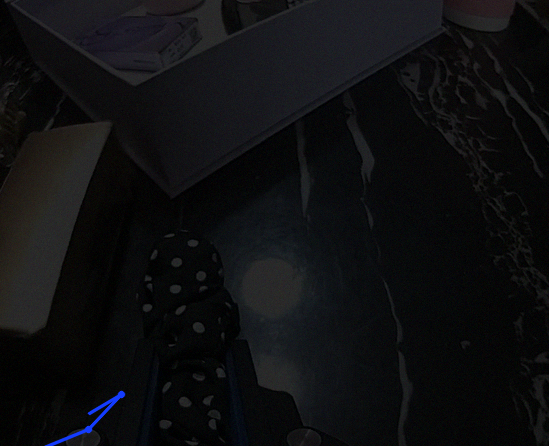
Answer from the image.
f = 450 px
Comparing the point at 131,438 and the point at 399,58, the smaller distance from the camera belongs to the point at 131,438.
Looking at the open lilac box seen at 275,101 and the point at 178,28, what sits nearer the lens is the open lilac box seen at 275,101.
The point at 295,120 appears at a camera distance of 0.22 meters.
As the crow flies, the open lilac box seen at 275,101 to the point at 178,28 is 0.11 meters.
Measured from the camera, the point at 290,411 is 0.09 meters away.
